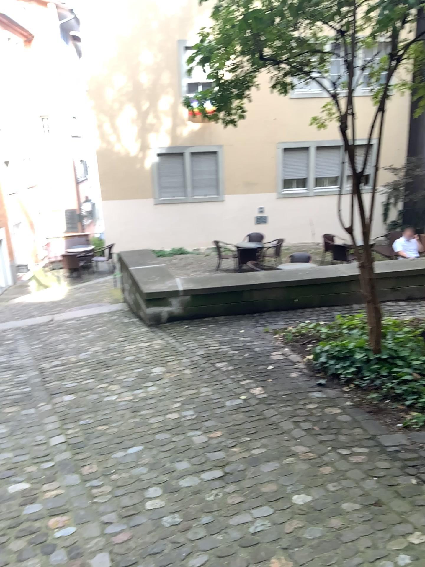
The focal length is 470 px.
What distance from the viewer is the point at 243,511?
217 centimetres

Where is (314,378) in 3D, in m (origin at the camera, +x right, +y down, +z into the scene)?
(0.78, 0.77, 3.61)

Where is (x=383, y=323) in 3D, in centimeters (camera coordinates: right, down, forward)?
(156, 42, 430)

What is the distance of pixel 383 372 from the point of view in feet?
11.3

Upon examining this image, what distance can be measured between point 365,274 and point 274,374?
108cm

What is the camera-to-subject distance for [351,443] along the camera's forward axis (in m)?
2.71

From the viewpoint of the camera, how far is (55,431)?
118 inches

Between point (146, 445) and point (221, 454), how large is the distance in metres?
0.46

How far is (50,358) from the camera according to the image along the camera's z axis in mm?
4434

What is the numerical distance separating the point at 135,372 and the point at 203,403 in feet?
2.83

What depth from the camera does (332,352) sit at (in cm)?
387

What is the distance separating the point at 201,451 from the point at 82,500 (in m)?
0.69

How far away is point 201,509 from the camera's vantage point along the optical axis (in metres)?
2.20

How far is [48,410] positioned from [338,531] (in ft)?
7.00

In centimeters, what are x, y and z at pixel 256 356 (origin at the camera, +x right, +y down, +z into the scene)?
(40, 69, 413)

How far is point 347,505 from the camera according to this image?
218 cm

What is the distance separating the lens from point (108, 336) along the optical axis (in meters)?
4.98

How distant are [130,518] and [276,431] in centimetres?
105
